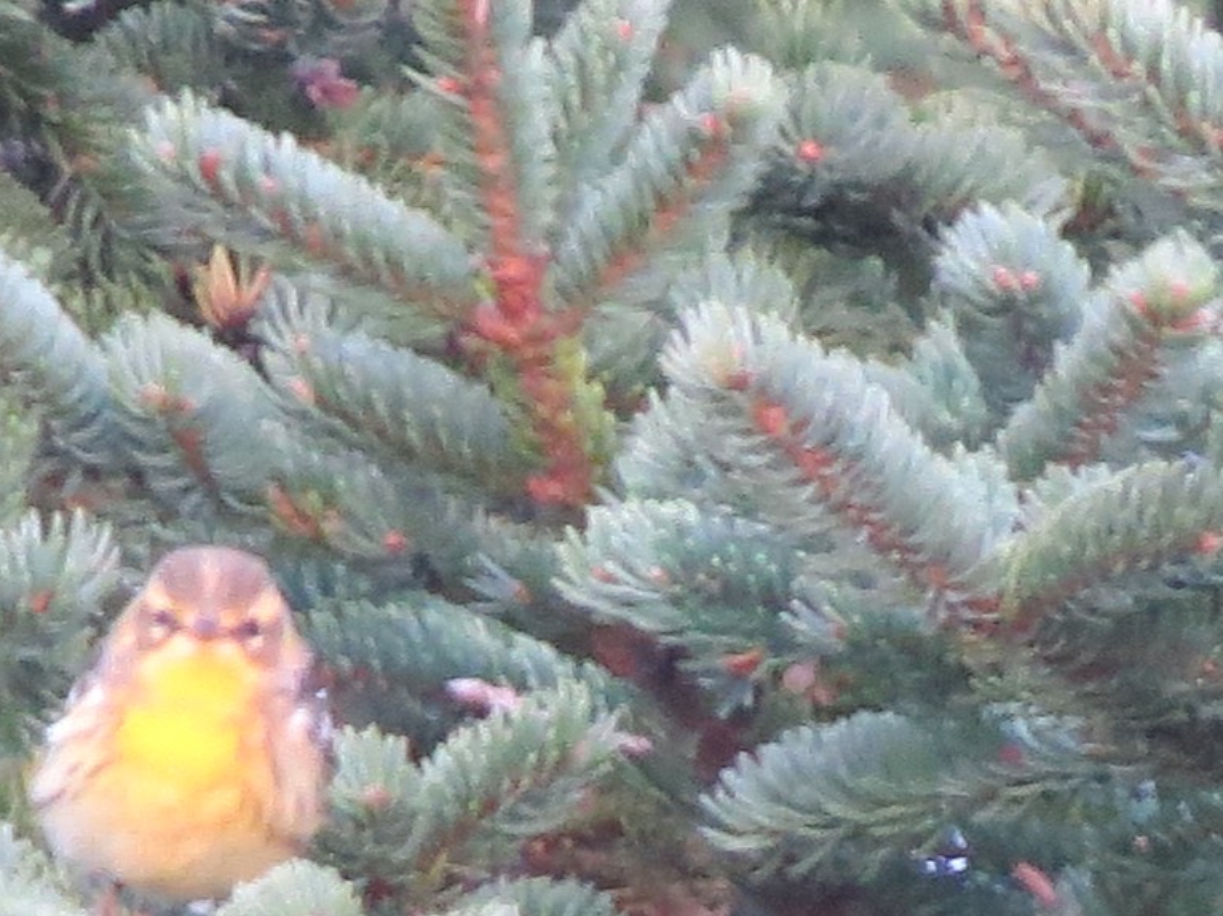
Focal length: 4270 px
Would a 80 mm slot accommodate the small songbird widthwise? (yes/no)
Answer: Yes
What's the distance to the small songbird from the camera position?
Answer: 962 mm
